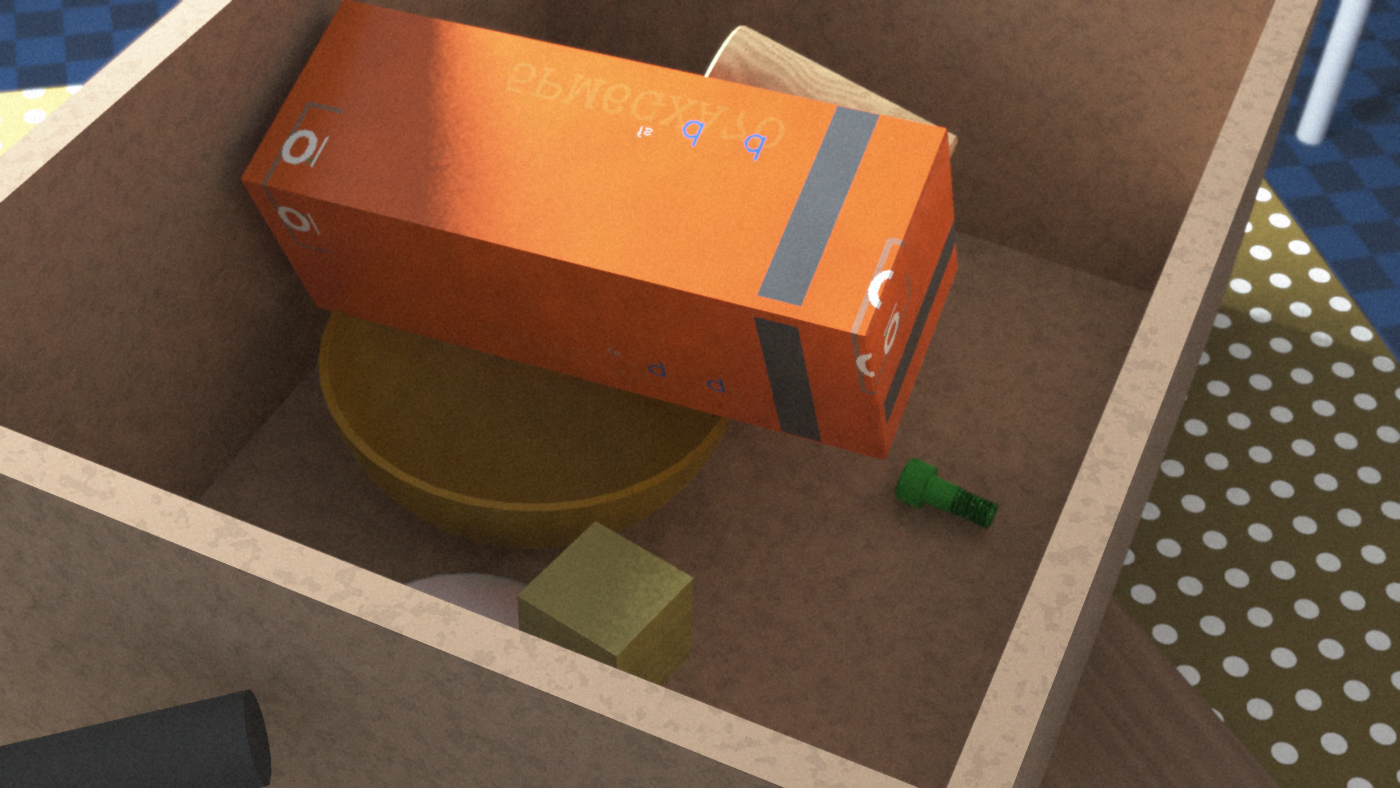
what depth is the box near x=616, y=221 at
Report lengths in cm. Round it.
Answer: 57
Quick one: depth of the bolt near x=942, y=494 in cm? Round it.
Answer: 67
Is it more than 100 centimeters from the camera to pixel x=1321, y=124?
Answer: Yes.
